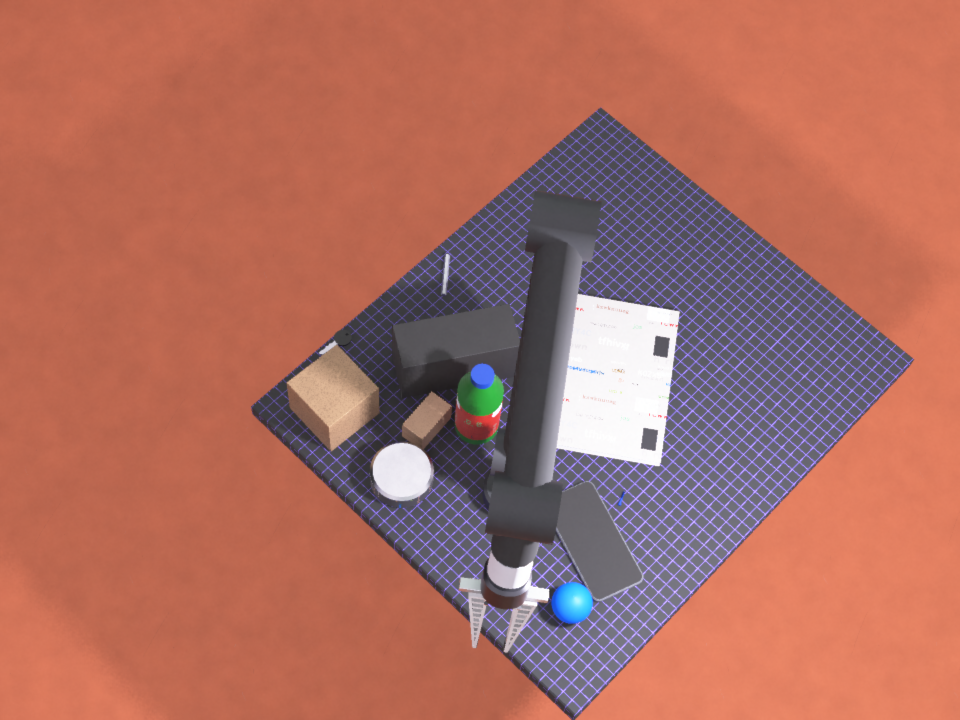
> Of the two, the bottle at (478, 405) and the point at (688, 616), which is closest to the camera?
Between the bottle at (478, 405) and the point at (688, 616), the one closer to the camera is the bottle at (478, 405).
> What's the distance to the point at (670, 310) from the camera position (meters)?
From where the picture was taken, the point at (670, 310) is about 2.21 m away.
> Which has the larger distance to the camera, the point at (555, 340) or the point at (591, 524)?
In this photo, of the point at (555, 340) and the point at (591, 524), the more distant one is the point at (591, 524).
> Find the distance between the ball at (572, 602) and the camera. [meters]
The distance between the lens and the ball at (572, 602) is 1.97 m.
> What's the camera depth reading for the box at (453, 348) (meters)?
The camera is separated from the box at (453, 348) by 2.07 m.
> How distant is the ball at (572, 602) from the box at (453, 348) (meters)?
The Euclidean distance from the box at (453, 348) to the ball at (572, 602) measures 0.37 m.
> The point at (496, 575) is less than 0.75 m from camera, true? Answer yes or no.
no
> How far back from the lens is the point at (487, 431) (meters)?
The camera sees the point at (487, 431) at a depth of 2.08 m.
